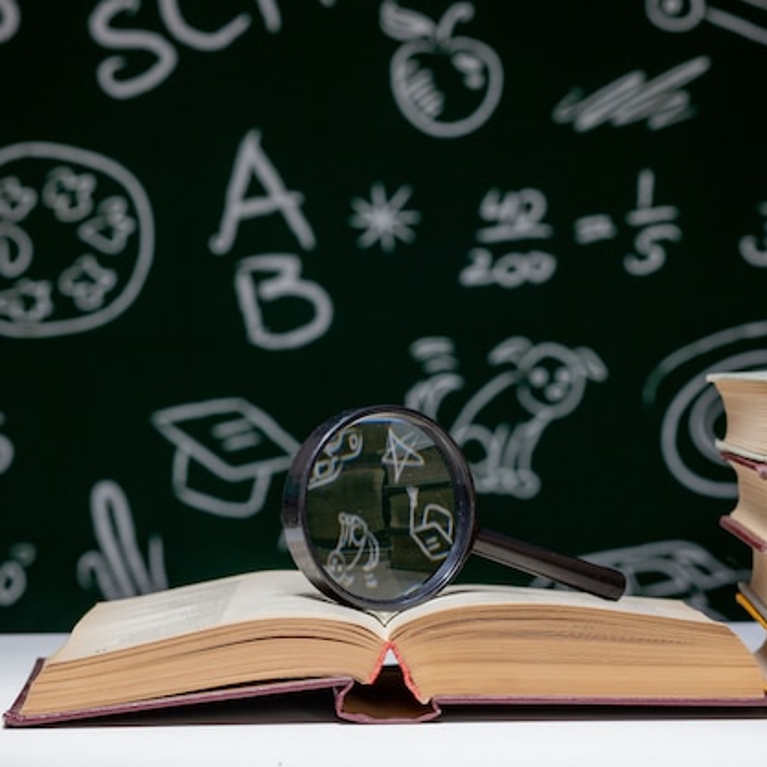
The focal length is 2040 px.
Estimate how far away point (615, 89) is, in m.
0.912
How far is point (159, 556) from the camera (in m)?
0.912
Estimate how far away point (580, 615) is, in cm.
76.2
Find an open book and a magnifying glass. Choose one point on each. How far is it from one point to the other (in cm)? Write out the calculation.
Open book: at (357, 648), depth ≈ 73.5 cm
Magnifying glass: at (401, 514), depth ≈ 79.4 cm
Gap in the image plane ≈ 4.7 cm
Depth gap = 79.4 - 73.5 = 5.9 cm
Straight-line distance = √(gap in the image plane² + depth gap²) = √(4.7² + 5.9²) = 7.5 cm
